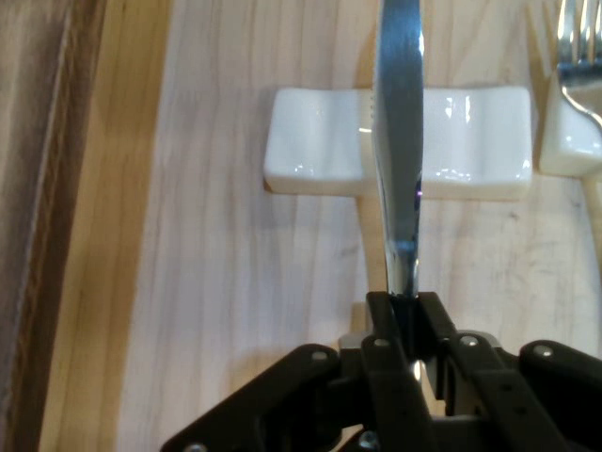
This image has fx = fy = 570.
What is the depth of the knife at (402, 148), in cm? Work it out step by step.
Physical span ≈ 1.4 cm
Edges: (374, 148), (422, 148)
Apparent span = 422 − 374 = 48 px
Distance from the camera = focal length × physical span ÷ apparent span = 570 × 1.4 ÷ 48 = 16.6 cm
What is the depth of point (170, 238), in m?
0.26
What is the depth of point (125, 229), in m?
0.27
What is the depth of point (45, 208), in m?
0.15
